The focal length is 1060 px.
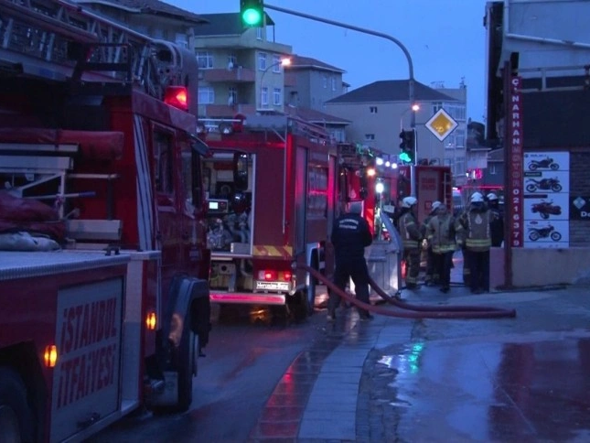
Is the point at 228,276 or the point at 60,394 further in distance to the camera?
the point at 228,276

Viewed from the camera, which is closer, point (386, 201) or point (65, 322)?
point (65, 322)

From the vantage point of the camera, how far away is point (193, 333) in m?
9.26

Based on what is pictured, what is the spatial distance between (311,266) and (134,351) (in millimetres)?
9709

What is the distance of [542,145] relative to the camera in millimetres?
18292

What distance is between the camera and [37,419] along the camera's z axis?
5784 millimetres

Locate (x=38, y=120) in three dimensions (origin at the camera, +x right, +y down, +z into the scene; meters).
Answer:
(-1.93, -0.76, 8.01)

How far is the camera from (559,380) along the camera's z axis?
32.8 ft

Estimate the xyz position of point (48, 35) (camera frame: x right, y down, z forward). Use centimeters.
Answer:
(-186, -141, 802)

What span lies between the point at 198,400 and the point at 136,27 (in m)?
36.2

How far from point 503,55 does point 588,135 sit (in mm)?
3393

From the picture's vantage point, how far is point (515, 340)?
41.4ft

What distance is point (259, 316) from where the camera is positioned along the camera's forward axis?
1703 cm

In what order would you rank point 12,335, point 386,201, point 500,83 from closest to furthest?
point 12,335 → point 500,83 → point 386,201

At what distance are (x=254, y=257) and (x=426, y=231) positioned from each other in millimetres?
6198

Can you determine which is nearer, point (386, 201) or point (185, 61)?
point (185, 61)

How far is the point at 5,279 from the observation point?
5147 mm

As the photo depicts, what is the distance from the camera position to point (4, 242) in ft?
22.5

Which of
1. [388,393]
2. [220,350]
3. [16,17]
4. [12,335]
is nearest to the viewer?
[12,335]

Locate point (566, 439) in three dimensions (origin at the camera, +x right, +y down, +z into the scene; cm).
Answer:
(201, 161, 783)

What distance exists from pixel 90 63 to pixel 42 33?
45 centimetres

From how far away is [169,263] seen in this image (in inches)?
345

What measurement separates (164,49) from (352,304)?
6941 mm
